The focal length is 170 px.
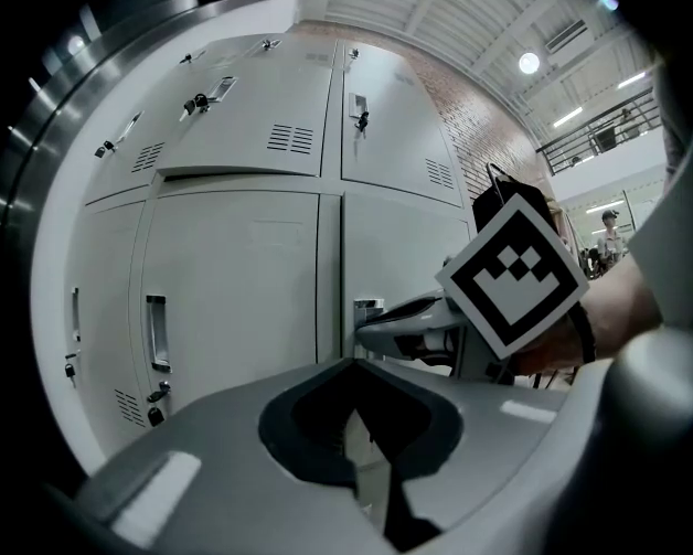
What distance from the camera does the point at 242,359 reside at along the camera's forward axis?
17.4 centimetres

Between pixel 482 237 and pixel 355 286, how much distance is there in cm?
16.2

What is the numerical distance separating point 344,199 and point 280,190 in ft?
0.30

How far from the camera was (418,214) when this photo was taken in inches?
10.28

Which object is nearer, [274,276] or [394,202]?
[274,276]

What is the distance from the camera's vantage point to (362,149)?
0.25 meters

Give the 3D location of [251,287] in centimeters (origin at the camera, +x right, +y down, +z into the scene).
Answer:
(-11.7, 1.2, 18.8)

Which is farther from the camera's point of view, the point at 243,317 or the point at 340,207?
the point at 340,207

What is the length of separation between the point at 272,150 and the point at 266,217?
0.376 feet

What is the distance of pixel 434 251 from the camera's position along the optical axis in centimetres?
26.0

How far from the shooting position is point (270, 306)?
19.1 cm

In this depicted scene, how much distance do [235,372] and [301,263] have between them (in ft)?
0.54

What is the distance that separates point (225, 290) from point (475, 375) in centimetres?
25.7

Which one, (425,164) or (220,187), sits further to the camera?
(425,164)

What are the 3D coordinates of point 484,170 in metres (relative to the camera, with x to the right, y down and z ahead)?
(1.134, -0.881, 0.987)

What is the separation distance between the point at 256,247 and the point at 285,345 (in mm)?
128

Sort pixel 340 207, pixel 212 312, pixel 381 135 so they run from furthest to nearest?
pixel 381 135 > pixel 340 207 > pixel 212 312

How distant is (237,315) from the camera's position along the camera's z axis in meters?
0.18

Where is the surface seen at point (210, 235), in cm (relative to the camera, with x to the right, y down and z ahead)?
(-17.9, -5.5, 18.1)

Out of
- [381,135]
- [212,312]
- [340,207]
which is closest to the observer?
[212,312]

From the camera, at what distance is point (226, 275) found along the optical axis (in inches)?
7.16

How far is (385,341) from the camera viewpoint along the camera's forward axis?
0.16 metres

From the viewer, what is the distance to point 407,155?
0.900 ft
